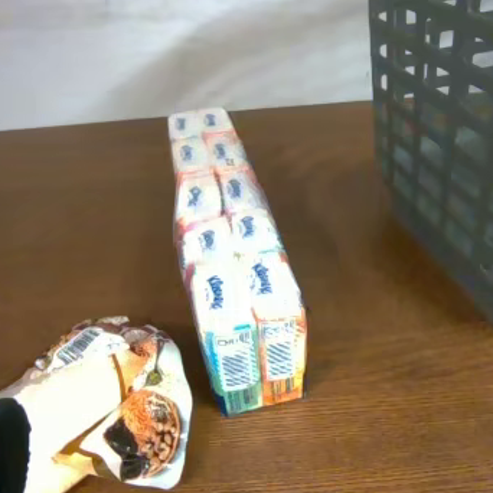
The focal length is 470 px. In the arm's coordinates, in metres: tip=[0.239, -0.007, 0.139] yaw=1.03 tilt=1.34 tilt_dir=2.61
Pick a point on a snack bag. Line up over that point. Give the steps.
Snack bag: at (103, 410)
Spot straight below the gripper: below the picture
Gap right in the picture ≈ -0.101 m
Gap up in the picture ≈ 0.082 m
Picture right, in the arm's axes = (cos(yaw), sin(yaw)) = (cos(1.03), sin(1.03)) = (0.515, 0.857)
Picture up, in the arm's axes = (-sin(yaw), cos(yaw)) = (-0.857, 0.515)
Move = gap right * picture right + gap up * picture up = -0.101 * (0.515, 0.857) + 0.082 * (-0.857, 0.515) = (-0.122, -0.044) m
Target = tip + move = (0.239, -0.007) + (-0.122, -0.044) = (0.117, -0.051) m
Length of the move = sqrt((-0.122)^2 + (-0.044)^2) = 0.130 m
Lined up before the move (within 0.02 m)? 0.130 >= 0.02, so no
